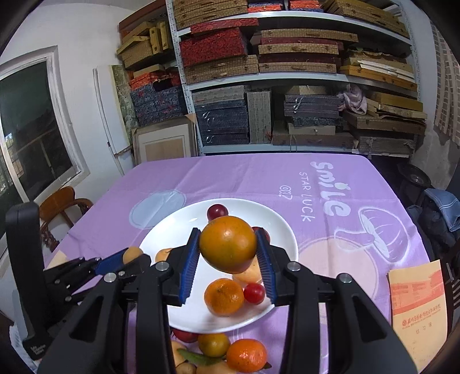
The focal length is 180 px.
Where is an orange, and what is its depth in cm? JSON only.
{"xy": [227, 239], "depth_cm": 10.1}
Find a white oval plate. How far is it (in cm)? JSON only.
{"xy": [171, 233], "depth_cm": 32.3}
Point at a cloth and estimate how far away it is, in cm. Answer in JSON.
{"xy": [348, 222], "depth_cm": 28.4}
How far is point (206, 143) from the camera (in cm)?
139.8
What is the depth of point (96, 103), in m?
1.028
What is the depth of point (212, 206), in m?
0.329
